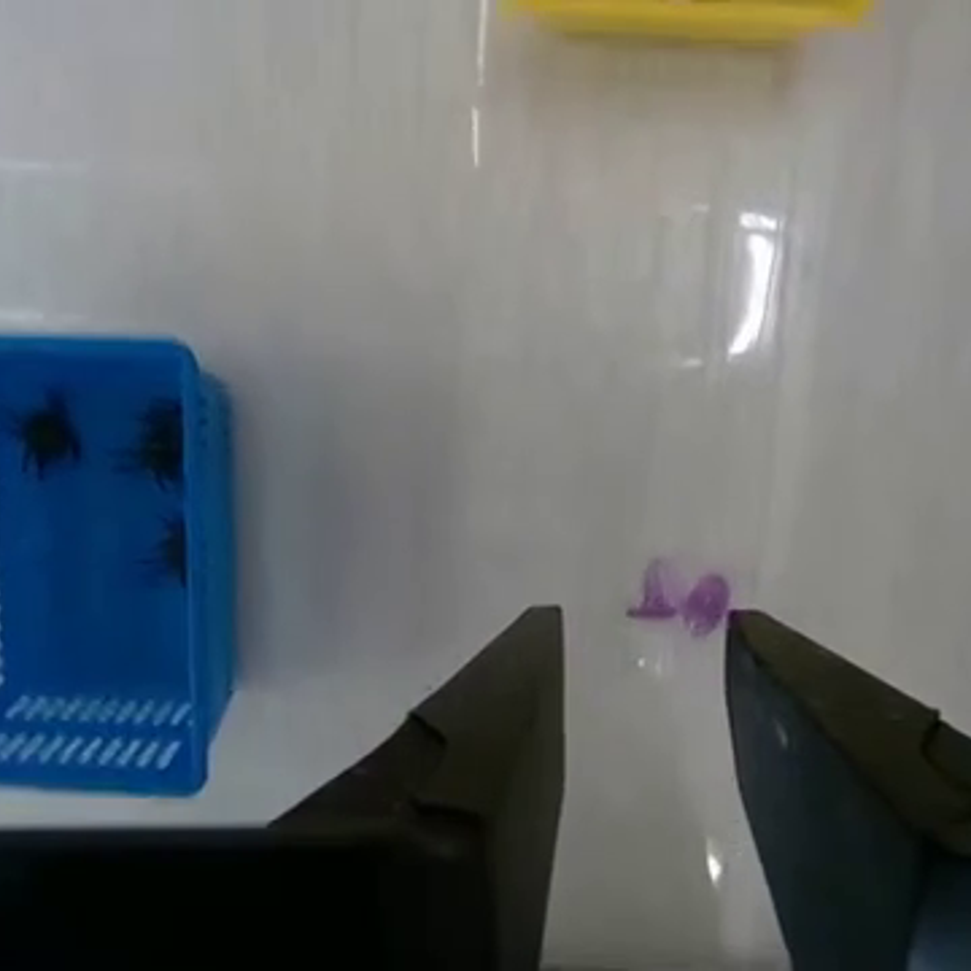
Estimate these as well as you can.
the purple trinket at pixel [681, 600] horizontal side vs hand: right
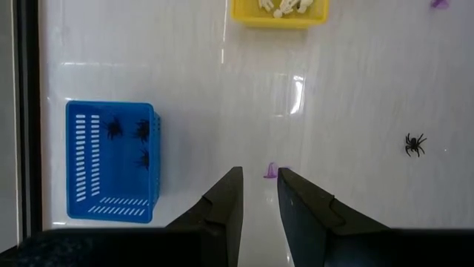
the purple trinket at pixel [270, 172] horizontal side vs hand: right
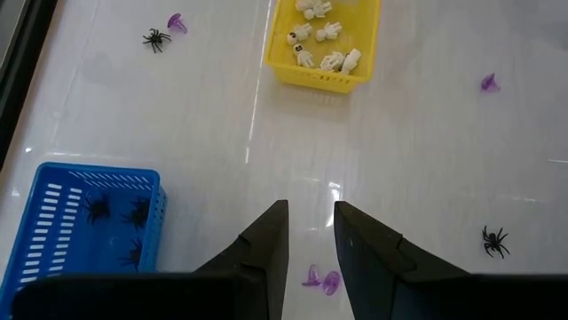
the small purple trinket at pixel [333, 283] horizontal side vs hand: right
